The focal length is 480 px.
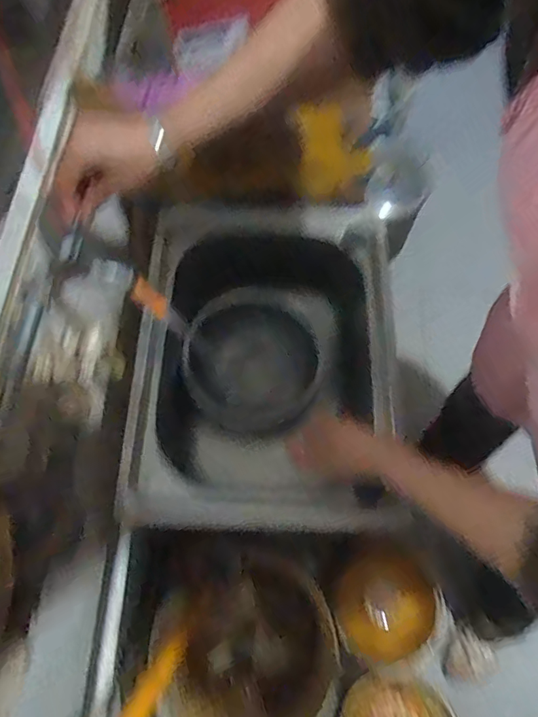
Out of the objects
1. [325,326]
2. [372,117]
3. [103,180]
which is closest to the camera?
[103,180]

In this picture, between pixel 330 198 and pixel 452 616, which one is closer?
pixel 330 198

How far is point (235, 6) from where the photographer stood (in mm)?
591

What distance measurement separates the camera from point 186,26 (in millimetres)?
585

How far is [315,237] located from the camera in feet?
2.522

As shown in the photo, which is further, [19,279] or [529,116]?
[19,279]

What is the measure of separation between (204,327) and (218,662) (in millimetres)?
728

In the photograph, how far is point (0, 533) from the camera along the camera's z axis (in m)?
0.437

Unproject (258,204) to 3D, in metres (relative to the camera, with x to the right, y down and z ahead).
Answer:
(-0.016, -0.243, 0.751)

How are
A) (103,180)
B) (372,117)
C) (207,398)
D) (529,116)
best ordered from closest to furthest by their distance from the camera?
1. (529,116)
2. (103,180)
3. (372,117)
4. (207,398)

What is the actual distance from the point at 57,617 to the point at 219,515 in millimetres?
301

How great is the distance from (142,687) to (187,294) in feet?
1.883

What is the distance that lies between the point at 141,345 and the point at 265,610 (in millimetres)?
754

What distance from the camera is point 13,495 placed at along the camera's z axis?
0.455 metres

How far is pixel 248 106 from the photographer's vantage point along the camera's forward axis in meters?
0.472

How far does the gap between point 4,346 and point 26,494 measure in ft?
0.499

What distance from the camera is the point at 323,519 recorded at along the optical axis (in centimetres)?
56.5

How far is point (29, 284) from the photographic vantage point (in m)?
0.523

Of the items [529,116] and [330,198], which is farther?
[330,198]

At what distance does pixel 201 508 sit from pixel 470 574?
0.838m

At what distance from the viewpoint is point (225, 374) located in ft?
2.496

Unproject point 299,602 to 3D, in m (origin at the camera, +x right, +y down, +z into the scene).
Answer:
(0.070, 0.559, 1.094)

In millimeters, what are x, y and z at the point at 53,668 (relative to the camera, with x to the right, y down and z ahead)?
(-288, 416, 640)
